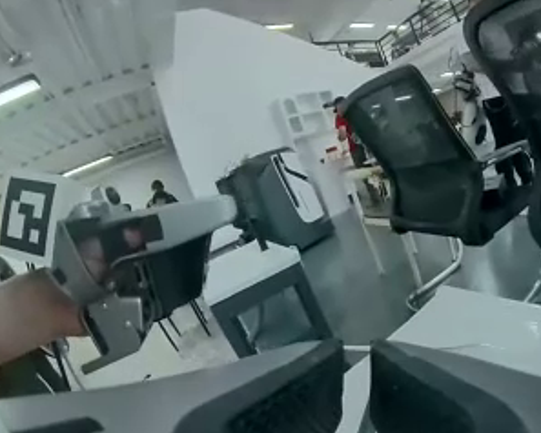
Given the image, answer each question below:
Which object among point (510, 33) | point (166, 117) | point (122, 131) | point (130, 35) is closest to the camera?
point (510, 33)

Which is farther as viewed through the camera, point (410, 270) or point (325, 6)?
point (325, 6)

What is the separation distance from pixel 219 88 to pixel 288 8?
416.6 centimetres

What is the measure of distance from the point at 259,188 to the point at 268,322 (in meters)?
1.512

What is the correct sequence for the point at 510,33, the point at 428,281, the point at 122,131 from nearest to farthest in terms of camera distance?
the point at 510,33 < the point at 428,281 < the point at 122,131

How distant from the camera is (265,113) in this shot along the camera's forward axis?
12.411 feet

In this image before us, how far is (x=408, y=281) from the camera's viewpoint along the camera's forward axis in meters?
1.461

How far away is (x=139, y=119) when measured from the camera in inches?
187.77

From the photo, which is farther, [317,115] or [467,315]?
[317,115]

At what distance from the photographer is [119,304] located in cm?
20.9

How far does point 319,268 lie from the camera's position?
7.355ft

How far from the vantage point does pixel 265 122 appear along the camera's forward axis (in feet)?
12.359

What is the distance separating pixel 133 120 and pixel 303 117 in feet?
9.802

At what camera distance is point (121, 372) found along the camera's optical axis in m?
2.507

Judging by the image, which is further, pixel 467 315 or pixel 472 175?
pixel 472 175

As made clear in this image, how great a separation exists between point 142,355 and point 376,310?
2.471 meters

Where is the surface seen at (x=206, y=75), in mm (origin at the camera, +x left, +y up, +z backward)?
(905, 1818, -3479)

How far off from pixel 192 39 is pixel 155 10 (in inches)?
69.49

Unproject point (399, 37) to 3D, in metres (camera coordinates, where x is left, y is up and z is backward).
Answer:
(-2.794, 4.272, -5.219)

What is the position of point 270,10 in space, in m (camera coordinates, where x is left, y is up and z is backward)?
(0.264, 4.862, -5.721)

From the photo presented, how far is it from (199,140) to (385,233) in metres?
2.295

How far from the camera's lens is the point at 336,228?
10.464 feet

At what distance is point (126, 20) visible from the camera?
2163 millimetres
